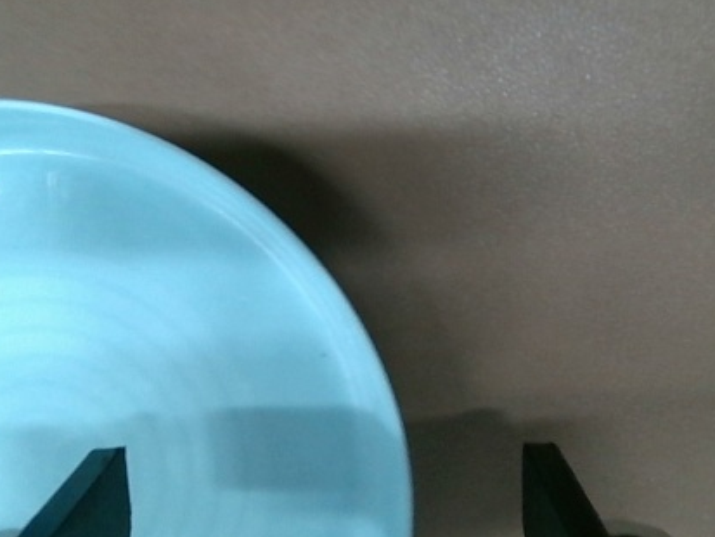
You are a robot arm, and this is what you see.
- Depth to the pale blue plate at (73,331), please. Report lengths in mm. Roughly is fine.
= 162
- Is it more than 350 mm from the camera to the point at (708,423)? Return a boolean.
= False
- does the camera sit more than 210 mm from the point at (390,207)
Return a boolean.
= False
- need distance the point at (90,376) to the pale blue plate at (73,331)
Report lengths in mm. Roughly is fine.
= 12
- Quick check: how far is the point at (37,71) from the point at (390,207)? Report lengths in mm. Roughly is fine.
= 89
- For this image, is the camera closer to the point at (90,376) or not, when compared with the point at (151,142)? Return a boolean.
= False
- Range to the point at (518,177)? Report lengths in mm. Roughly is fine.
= 153
